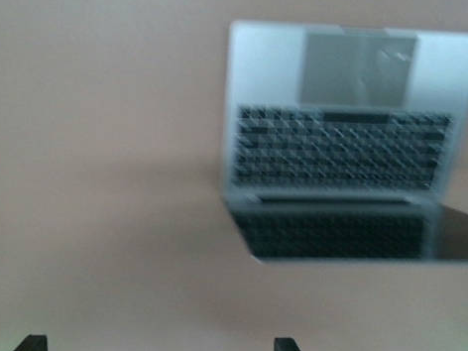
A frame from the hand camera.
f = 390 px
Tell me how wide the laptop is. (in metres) About 0.304m
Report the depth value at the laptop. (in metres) About 0.481m
